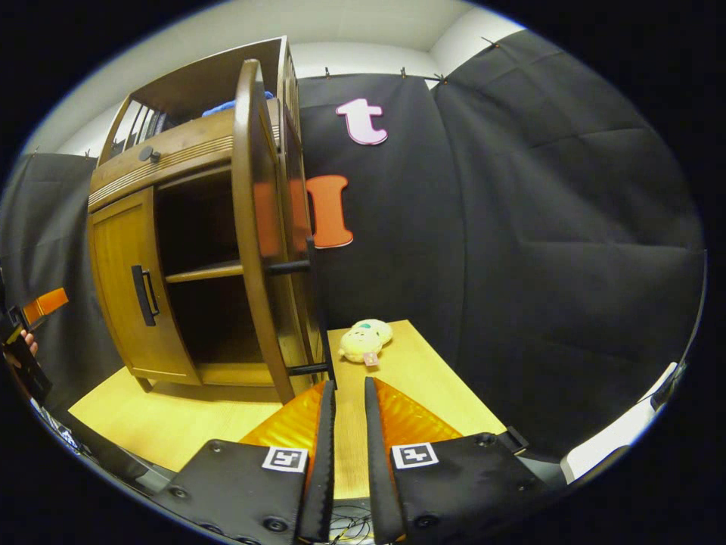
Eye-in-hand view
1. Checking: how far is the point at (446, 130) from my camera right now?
913 mm
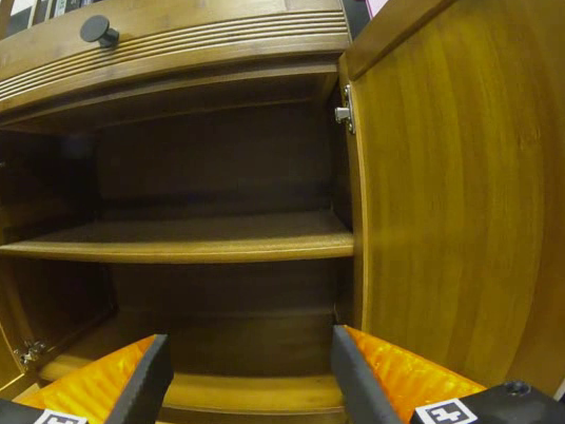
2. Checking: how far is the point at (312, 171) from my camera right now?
726 mm
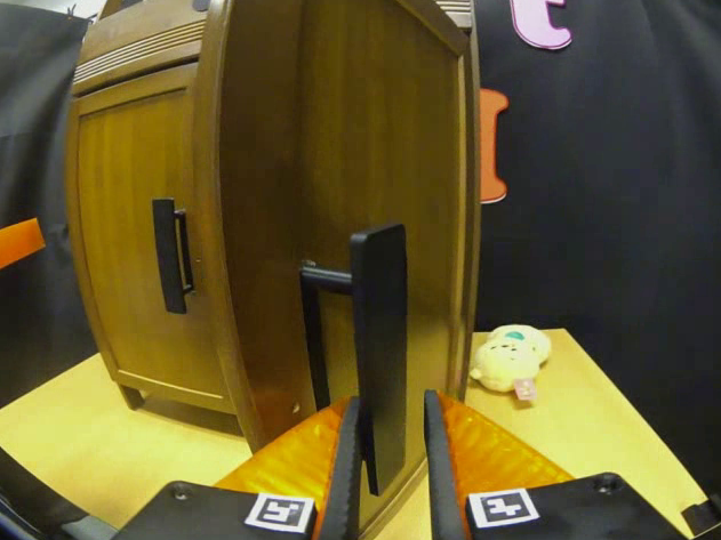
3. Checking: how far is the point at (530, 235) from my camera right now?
886 mm
